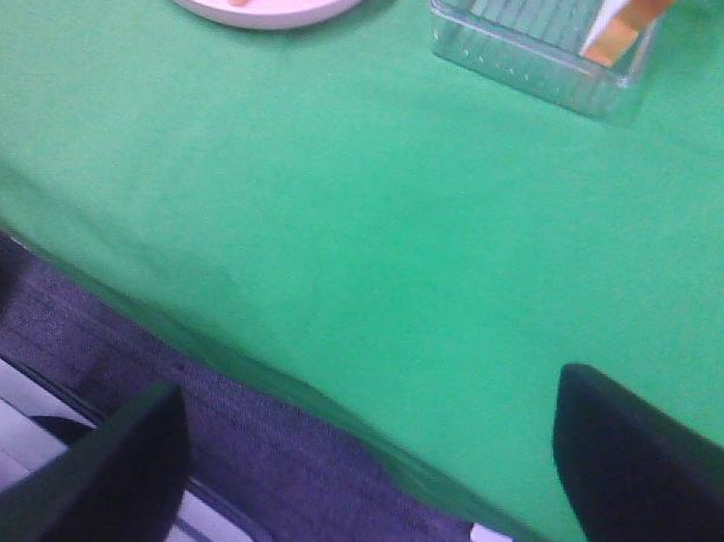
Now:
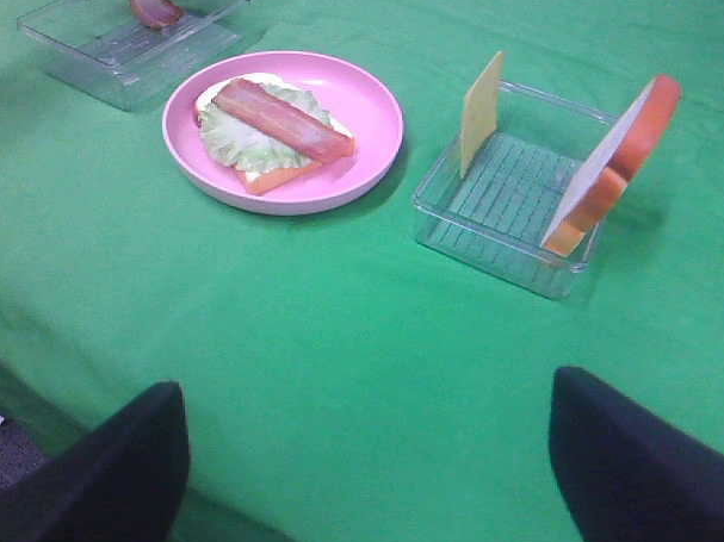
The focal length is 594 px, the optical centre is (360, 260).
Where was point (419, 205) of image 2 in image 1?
[436, 8]
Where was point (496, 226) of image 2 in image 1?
[529, 30]
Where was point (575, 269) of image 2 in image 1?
[622, 82]
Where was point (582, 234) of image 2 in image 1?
[635, 33]
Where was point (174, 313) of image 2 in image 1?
[167, 159]
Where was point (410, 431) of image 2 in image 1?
[430, 276]
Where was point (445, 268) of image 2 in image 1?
[469, 86]
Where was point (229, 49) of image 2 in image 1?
out of view
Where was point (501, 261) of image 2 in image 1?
[535, 74]
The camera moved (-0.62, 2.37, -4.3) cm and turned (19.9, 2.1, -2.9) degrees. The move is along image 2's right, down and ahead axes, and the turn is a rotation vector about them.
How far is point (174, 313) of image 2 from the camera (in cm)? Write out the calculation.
Match in image 1: (167, 159)
Lens distortion: small
With the camera's turn undone = (167, 159) rotated by (-19.9, -2.1, 2.9) degrees = (143, 357)
Shift in y = 357 - 313 = 44 px
Pixels from centre = 357 - 260 = 97 px
Depth = (focal length * move down - pixels from centre * move ahead) / shift = (594 * 2.37 - 97 * (-4.3)) / 44 = (1407.78 - (-417.1)) / 44 = 1824.88 / 44 = 41.5 cm
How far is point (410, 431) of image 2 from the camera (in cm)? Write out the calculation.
Match in image 1: (430, 276)
Lens distortion: small
With the camera's turn undone = (430, 276) rotated by (-19.9, -2.1, 2.9) degrees = (406, 496)
Shift in y = 496 - 431 = 65 px
Pixels from centre = 496 - 260 = 236 px
Depth = (focal length * move down - pixels from centre * move ahead) / shift = (594 * 2.37 - 236 * (-4.3)) / 65 = (1407.78 - (-1014.8)) / 65 = 2422.58 / 65 = 37.3 cm
